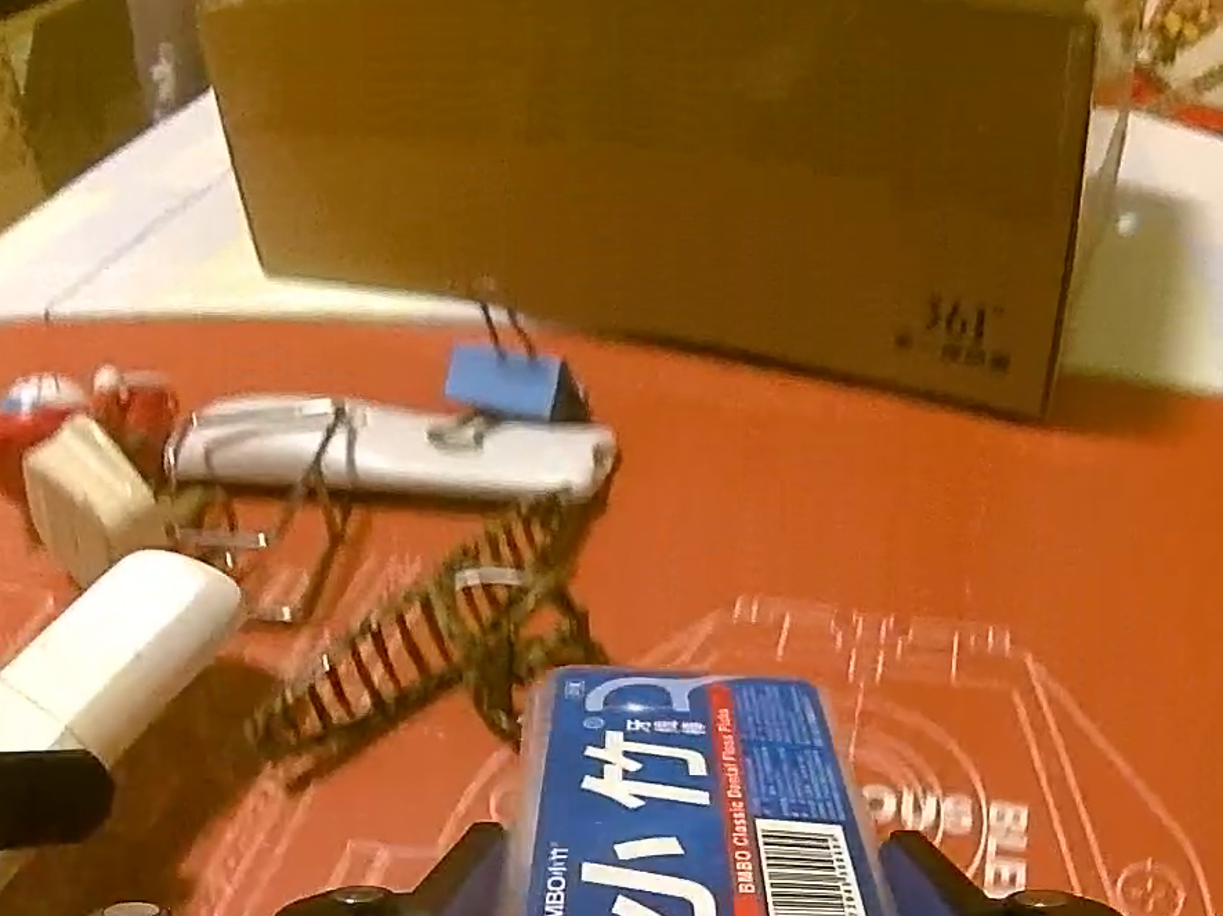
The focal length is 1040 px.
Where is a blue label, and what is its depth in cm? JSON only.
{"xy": [697, 804], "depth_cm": 13.6}
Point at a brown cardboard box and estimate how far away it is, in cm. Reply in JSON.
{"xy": [820, 137], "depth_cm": 27.6}
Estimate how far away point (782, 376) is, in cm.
34.0
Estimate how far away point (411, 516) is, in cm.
29.3
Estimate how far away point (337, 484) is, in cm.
29.7
